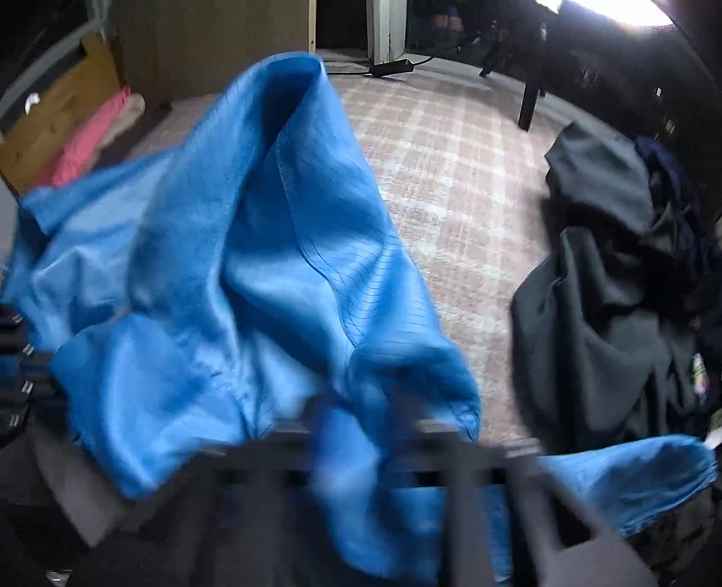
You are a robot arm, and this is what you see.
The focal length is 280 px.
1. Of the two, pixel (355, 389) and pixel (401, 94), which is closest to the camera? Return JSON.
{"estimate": "pixel (355, 389)"}
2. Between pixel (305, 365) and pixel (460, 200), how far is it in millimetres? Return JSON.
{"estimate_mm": 166}
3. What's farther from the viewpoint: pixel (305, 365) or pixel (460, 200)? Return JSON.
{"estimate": "pixel (460, 200)"}
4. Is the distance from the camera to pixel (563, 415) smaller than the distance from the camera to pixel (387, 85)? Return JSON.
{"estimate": true}
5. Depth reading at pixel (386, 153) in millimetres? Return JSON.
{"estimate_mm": 219}
